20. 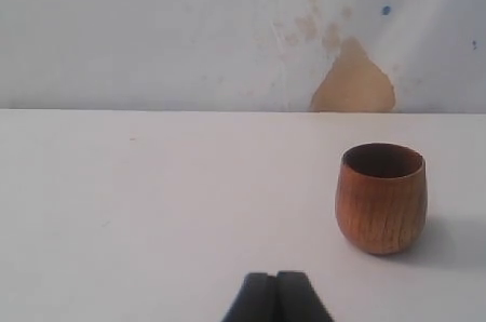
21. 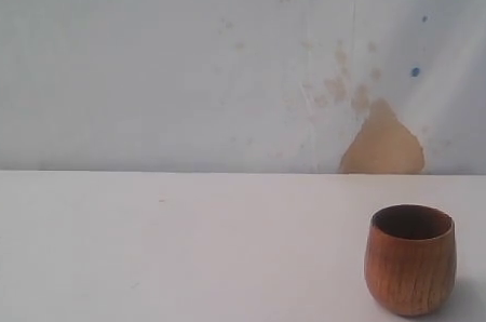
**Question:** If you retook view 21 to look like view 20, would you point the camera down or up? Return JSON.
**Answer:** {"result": "down"}

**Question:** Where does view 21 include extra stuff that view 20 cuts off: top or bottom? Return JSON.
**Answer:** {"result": "top"}

